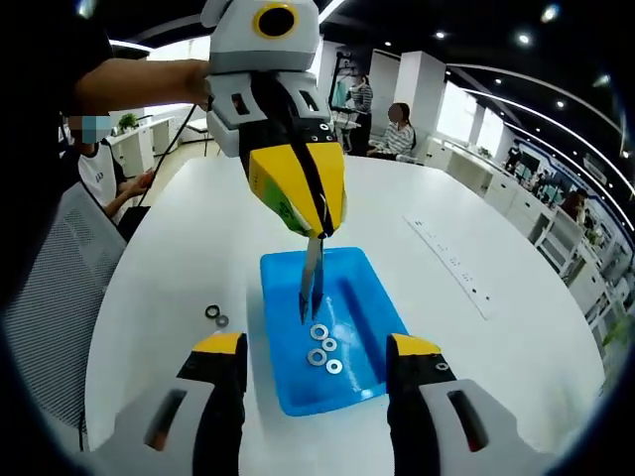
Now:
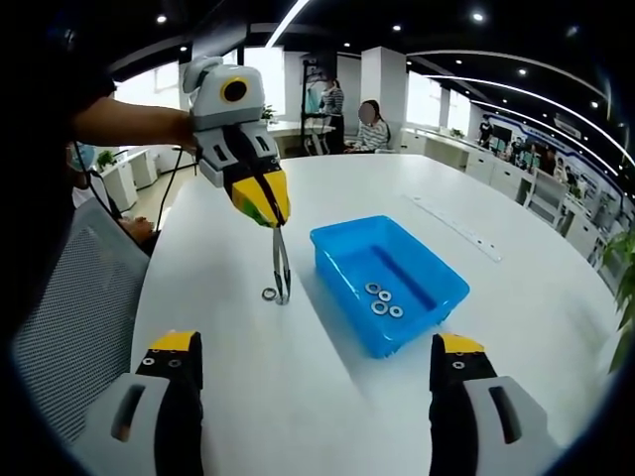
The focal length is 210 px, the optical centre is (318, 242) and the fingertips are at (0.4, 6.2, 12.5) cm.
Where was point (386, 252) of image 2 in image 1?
[353, 290]
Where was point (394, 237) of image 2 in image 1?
[362, 276]
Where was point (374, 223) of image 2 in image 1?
[344, 255]
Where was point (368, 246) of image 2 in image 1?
[335, 279]
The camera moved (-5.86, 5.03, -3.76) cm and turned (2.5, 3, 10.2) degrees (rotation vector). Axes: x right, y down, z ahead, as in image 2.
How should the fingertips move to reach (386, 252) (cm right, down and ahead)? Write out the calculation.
In image 1: (353, 290)
Lens distortion: small
Corrected for the turn = (353, 290) rotated by (-2.5, -3, -10.2) degrees = (351, 293)
Shift in y = 293 - 252 = 41 px
Pixels from centre = 293 - 242 = 51 px
Depth = (focal length · move down - pixels from centre · move ahead) / shift = (210 · 5.03 - 51 · (-3.76)) / 41 = (1056.3 - (-191.76)) / 41 = 1248.06 / 41 = 30.4 cm
Right of the camera ≈ 10.2 cm
Down from the camera ≈ 1.5 cm
From the fingertips = (right, down, depth) - fingertips = (10.2, 1.5, 30.4) - (0.4, 6.2, 12.5) = (9.8, -4.7, 17.9) cm
Between the fingers? no
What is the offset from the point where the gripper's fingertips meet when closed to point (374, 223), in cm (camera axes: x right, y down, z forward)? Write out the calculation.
In image 1: (344, 255)
Lens distortion: small
Corrected for the turn = (344, 255) rotated by (-2.5, -3, -10.2) degrees = (336, 260)
Shift in x = 336 - 374 = -38 px
Pixels from centre = 336 - 318 = 18 px
Depth = (focal length · move right - pixels from centre · move ahead) / shift = (210 · (-5.86) - 18 · (-3.76)) / (-38) = (-1230.6 - (-67.68)) / (-38) = -1162.92 / (-38) = 30.6 cm
Right of the camera ≈ 8.3 cm
Down from the camera ≈ -2.8 cm
From the fingertips = (right, down, depth) - fingertips = (8.3, -2.8, 30.6) - (0.4, 6.2, 12.5) = (7.9, -9.0, 18.1) cm
Between the fingers? no
